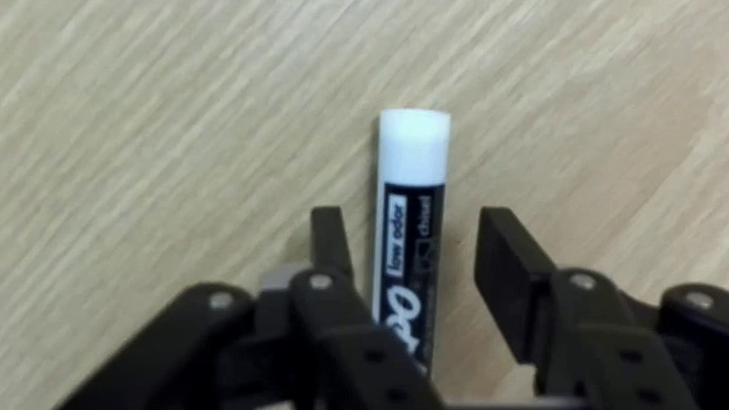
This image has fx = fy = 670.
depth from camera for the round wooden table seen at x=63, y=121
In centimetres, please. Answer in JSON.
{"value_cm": 16.8}

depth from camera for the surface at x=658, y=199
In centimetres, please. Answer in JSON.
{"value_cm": 20.6}

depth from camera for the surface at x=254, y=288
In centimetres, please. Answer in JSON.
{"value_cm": 18.8}

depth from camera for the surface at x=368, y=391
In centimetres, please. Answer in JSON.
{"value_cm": 9.1}

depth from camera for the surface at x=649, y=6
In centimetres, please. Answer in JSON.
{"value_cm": 19.3}

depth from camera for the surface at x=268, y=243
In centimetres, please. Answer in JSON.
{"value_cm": 18.6}

